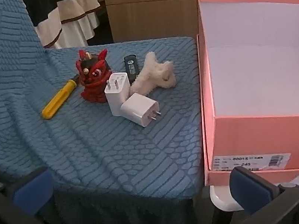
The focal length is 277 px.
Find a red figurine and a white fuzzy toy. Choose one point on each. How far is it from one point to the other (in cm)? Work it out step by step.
Red figurine: at (94, 78), depth: about 45.0 cm
White fuzzy toy: at (154, 74), depth: about 47.1 cm
Gap across the image: about 10.1 cm
Depth gap = 47.1 - 45.0 = 2.1 cm
Total distance = sqrt(gap across the image^2 + depth gap^2) = sqrt(10.1^2 + 2.1^2) = 10.3 cm
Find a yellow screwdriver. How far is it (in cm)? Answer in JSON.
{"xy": [58, 99], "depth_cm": 49.2}
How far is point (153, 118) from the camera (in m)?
0.435
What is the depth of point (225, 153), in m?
0.290
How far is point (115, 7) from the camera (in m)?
1.156
